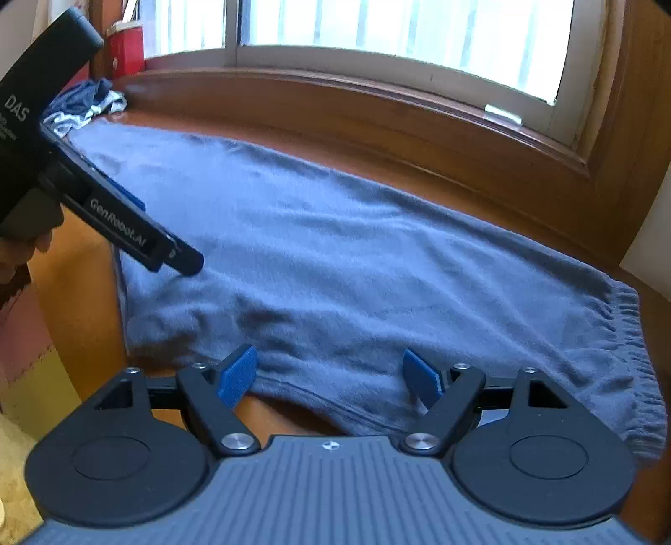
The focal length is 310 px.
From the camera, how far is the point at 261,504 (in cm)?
3.6

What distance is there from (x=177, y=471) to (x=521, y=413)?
0.070m

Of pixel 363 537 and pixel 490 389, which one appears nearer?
pixel 363 537

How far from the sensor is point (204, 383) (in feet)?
0.241

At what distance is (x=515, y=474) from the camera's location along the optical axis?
1.46 inches

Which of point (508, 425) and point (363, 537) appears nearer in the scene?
point (363, 537)

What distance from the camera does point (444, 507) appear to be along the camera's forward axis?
0.112 ft

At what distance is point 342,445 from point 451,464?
2.1 centimetres

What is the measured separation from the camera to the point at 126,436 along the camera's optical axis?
46 millimetres

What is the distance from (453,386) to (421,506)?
0.044m

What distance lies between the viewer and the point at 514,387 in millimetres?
71

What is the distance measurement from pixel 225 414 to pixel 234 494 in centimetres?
2.5

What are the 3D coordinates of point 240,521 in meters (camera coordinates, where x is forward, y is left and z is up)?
(0.032, 0.012, -0.035)

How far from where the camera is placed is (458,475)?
0.041 metres

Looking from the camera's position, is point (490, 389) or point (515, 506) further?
point (490, 389)

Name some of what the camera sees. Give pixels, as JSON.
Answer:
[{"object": "tabletop", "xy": [349, 159]}]

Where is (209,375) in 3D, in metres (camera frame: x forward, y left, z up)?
(0.085, 0.036, -0.031)

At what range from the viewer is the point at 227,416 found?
60mm
